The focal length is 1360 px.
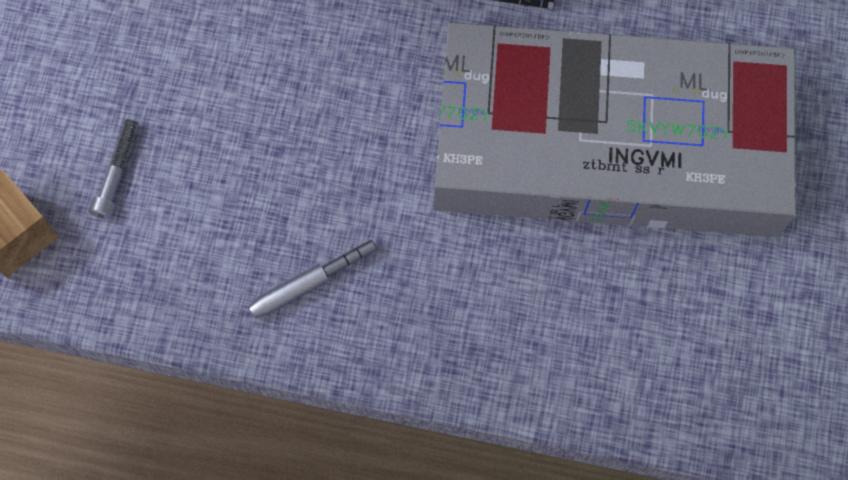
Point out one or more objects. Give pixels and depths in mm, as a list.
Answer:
- plug (306, 281): 688 mm
- bolt (114, 172): 706 mm

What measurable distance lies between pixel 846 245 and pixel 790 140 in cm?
6.7

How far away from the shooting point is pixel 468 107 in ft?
2.261

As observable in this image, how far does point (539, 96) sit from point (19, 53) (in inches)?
11.10

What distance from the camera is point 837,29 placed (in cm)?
74.6

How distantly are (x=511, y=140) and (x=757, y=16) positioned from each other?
16.9 cm

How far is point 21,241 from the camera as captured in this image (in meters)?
0.678

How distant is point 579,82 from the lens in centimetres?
69.4

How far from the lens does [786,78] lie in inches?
27.40

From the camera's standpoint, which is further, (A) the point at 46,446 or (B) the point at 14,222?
(A) the point at 46,446

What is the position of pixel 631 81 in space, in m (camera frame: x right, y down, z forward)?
(0.106, -0.081, 0.695)

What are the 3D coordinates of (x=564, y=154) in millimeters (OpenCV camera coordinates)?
(70, -43, 682)

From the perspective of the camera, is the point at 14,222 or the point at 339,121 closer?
the point at 14,222

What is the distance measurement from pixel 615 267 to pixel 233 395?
78.5 cm

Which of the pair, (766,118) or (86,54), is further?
(86,54)

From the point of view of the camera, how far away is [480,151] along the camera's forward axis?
0.682m

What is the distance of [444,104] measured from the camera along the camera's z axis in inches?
27.15

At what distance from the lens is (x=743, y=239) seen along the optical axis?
709 millimetres
